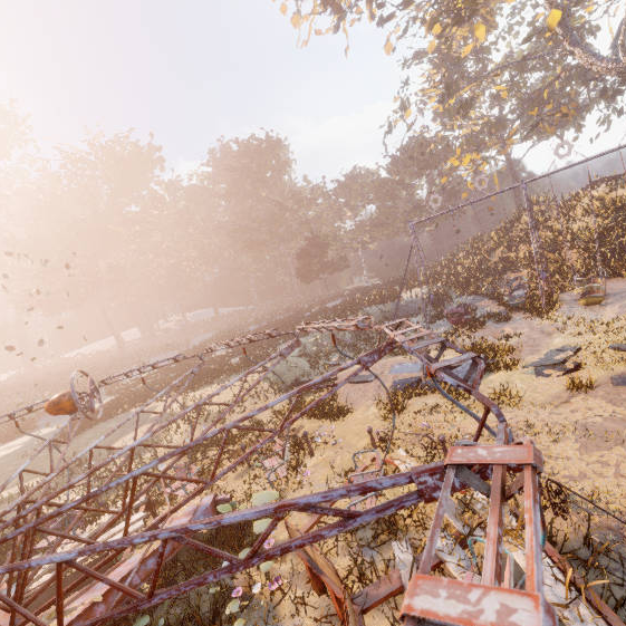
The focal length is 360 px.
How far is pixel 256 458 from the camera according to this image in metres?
10.5

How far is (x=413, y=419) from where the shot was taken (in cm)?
979

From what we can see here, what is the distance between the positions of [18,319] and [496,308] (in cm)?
6630

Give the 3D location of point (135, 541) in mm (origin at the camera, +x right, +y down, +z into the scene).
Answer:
(-1086, 1410, 2178)

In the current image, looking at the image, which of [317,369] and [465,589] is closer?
[465,589]

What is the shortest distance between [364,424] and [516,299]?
14.2 meters

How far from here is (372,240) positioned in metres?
65.3

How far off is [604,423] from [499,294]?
53.5 ft

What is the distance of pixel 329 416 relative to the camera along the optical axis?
12.0 m

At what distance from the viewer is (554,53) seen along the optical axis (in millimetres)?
23151

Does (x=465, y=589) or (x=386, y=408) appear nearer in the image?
(x=465, y=589)

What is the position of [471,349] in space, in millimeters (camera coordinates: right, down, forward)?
(6436, 1510, 14106)

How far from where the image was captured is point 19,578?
326cm

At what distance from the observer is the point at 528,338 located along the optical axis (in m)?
14.0

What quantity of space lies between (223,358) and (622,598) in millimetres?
26123

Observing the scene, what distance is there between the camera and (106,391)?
107ft

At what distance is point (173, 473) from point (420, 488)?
1261 centimetres

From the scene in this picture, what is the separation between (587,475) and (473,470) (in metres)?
6.26

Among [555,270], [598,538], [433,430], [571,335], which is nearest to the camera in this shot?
[598,538]

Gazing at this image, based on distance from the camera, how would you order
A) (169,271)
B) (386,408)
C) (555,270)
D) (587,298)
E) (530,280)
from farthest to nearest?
(169,271), (530,280), (555,270), (587,298), (386,408)

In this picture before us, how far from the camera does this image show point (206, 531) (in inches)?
318

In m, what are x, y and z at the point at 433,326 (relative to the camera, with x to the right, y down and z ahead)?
(7.24, 0.83, 20.99)
